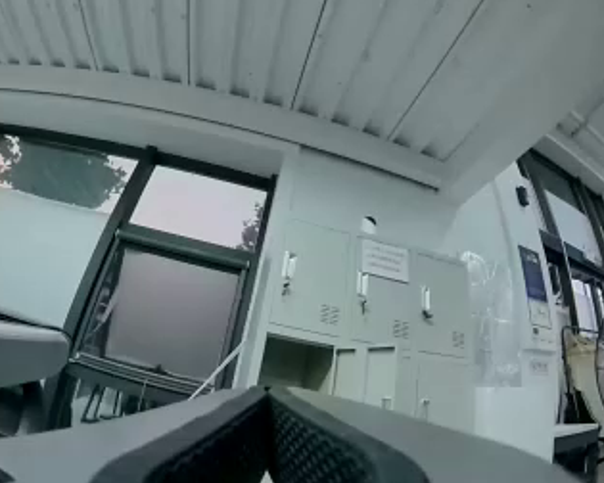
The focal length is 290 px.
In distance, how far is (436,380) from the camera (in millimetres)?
1004

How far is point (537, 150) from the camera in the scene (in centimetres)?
368.4

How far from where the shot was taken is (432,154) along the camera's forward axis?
6.859ft

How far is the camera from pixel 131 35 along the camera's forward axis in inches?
56.33

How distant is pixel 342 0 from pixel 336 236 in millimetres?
1214

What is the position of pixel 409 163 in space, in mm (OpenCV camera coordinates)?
(781, -560, 2030)

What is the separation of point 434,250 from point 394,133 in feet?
2.83

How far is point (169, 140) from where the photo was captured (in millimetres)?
1848

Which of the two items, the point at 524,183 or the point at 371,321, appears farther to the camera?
the point at 524,183

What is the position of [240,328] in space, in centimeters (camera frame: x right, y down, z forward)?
(-33.9, 48.9, 156.1)

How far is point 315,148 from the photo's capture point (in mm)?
1917

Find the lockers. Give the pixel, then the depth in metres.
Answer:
(367, 309), 1.054 metres

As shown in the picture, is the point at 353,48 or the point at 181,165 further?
the point at 181,165

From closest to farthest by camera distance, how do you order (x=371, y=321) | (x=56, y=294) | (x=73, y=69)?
(x=371, y=321) < (x=56, y=294) < (x=73, y=69)

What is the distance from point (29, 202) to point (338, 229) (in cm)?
206.3

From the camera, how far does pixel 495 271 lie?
4.861ft

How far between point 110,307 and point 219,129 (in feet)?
4.35

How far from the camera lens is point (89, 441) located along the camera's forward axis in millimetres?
51
